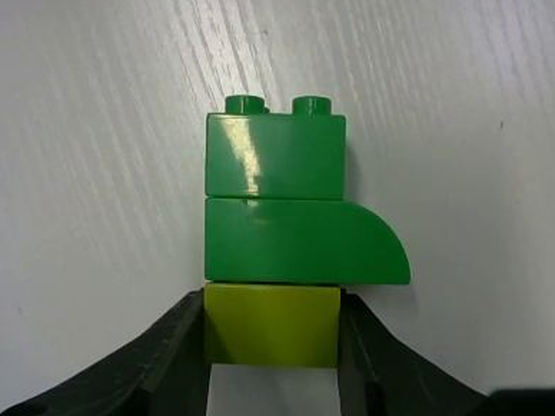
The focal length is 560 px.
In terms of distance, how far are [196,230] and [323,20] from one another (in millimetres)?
68

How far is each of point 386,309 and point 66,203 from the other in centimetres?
9.6

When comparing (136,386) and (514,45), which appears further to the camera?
(514,45)

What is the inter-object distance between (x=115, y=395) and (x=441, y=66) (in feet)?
0.388

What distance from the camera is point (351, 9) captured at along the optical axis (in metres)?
0.154

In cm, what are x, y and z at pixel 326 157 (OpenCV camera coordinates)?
(1.1, -1.1, 12.6)

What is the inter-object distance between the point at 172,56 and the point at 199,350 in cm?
8.2

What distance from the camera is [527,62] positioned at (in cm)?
15.0

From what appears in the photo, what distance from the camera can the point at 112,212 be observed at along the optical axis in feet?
0.529

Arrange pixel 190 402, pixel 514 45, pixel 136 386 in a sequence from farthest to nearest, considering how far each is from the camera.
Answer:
pixel 514 45 > pixel 190 402 > pixel 136 386

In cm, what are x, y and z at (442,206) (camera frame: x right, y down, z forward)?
(4.6, 0.0, 15.3)

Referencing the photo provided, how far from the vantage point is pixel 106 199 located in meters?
0.161

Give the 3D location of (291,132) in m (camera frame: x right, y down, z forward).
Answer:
(0.003, -0.017, 0.126)

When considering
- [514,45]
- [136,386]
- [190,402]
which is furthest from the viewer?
[514,45]

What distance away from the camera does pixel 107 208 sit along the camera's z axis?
0.161 m

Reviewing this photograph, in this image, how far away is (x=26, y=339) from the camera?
16.5 centimetres

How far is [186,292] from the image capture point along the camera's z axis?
16.0 centimetres

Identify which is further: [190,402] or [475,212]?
[475,212]

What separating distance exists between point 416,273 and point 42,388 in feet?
0.375

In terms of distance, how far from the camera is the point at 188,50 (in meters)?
0.158

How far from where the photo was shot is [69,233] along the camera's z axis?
16.2 cm

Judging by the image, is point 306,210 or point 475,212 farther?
point 475,212

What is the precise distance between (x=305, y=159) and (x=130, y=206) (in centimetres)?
6.0
